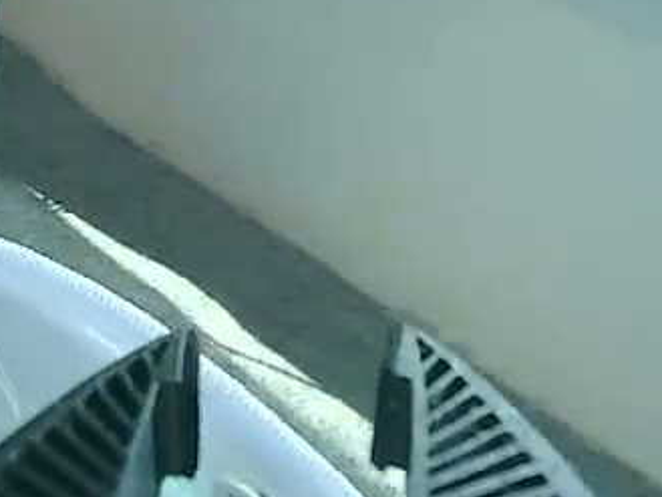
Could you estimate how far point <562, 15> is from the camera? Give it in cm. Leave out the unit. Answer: 44.0
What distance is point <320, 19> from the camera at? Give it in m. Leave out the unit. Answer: 0.527
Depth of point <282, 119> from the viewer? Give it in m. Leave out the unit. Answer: 0.566
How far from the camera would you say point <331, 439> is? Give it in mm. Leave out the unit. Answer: 442
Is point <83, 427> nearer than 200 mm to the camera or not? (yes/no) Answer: yes
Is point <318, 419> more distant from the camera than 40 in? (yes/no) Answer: no
